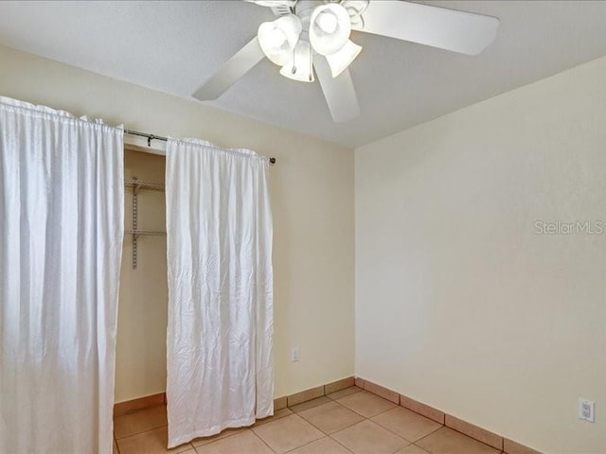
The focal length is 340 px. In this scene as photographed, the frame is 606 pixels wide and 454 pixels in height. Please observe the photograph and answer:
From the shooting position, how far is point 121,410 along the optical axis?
2.46 metres

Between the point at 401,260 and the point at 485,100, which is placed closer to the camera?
the point at 485,100

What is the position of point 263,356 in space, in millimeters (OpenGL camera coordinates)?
(-289, -951, -2523)

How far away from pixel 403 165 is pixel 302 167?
0.87 meters

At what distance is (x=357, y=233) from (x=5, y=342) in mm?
2640

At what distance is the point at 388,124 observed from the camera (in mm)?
2822

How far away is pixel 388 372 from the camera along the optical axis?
9.73 ft

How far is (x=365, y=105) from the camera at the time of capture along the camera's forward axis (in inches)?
97.6

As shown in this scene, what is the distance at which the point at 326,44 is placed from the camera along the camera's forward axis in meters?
1.16

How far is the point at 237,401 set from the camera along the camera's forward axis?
7.88 ft

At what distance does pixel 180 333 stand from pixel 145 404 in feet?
2.86

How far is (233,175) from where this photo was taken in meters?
2.44

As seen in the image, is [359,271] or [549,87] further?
[359,271]

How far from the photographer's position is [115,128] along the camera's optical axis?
1.99 metres

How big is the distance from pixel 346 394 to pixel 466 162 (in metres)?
2.19

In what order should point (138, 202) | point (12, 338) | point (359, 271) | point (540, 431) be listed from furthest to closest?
point (359, 271), point (138, 202), point (540, 431), point (12, 338)

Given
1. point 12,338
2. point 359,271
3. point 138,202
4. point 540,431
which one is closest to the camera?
point 12,338

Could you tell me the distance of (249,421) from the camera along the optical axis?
2424mm

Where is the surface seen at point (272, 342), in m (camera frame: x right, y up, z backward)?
(-0.23, -0.87, -2.58)

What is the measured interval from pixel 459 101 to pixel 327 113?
938mm

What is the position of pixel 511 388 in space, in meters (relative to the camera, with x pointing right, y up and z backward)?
(1.32, -1.02, -2.18)

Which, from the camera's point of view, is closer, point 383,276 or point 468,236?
point 468,236

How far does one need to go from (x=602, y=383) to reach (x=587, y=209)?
94 centimetres
